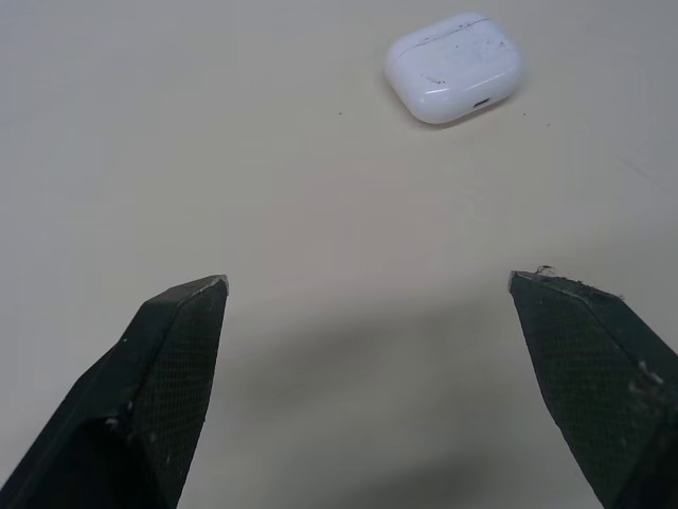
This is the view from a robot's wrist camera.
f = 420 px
Question: From this vantage point, how far off is point 547,318 in m? Answer in a sentence.
Answer: In this image, the depth of point 547,318 is roughly 0.084 m.

Question: What's the distance to point 404,129 from the camera position in m? Answer in a sentence.
Answer: The picture puts point 404,129 at a depth of 0.170 m.

Question: What depth does the camera see point 170,381 at in m? Answer in a sentence.
Answer: The picture puts point 170,381 at a depth of 0.067 m.

Question: Estimate the camera's range to point 510,98. (Unit: m) Answer in a sentence.
Answer: From the lens, point 510,98 is about 0.170 m away.

Question: How far away from the viewer does point 392,66 sit in m? Answer in a sentence.
Answer: From the viewpoint of this photo, point 392,66 is 0.168 m away.

Question: Checking: how far is point 445,110 from my camera right now in m? Answer in a sentence.
Answer: The picture puts point 445,110 at a depth of 0.161 m.

